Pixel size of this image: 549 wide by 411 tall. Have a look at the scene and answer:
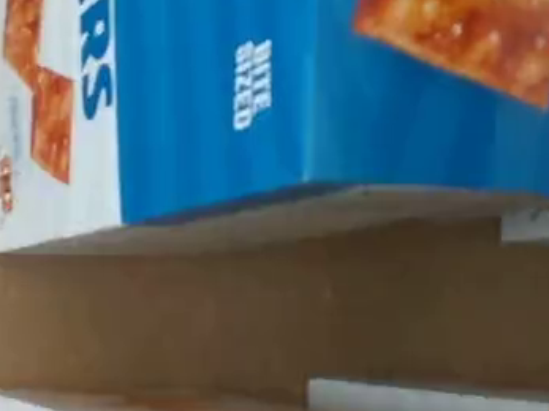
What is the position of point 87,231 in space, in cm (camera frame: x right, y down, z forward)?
(-4.4, 0.6, 22.5)

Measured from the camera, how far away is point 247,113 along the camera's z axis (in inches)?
6.01

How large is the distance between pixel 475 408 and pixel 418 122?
6.51 inches

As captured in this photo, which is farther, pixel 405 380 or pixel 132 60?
pixel 405 380

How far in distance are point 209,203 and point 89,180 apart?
0.067m

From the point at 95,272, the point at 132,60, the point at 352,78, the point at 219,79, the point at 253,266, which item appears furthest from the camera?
the point at 253,266

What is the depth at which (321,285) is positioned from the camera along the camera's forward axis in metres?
0.381

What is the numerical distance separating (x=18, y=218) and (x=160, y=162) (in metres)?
0.115

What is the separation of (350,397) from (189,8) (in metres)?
0.201

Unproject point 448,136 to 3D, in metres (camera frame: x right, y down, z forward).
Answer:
(0.025, -0.010, 0.141)

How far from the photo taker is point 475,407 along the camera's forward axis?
283 mm

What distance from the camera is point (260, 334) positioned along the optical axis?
0.365 metres

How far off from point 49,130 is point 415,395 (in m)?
0.145

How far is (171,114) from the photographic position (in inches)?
7.08

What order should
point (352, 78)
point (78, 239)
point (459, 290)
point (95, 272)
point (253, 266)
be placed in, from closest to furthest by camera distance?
point (352, 78), point (78, 239), point (95, 272), point (253, 266), point (459, 290)

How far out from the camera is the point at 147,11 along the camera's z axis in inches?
7.57

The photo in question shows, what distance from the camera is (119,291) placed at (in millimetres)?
339

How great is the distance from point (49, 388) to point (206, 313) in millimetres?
65

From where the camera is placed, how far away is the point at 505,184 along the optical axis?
0.144 meters

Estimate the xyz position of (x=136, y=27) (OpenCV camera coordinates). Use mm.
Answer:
(-28, -36, 197)

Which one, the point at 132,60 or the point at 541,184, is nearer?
the point at 541,184

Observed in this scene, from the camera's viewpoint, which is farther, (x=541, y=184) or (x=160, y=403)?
(x=160, y=403)

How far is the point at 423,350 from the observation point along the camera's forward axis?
1.316ft
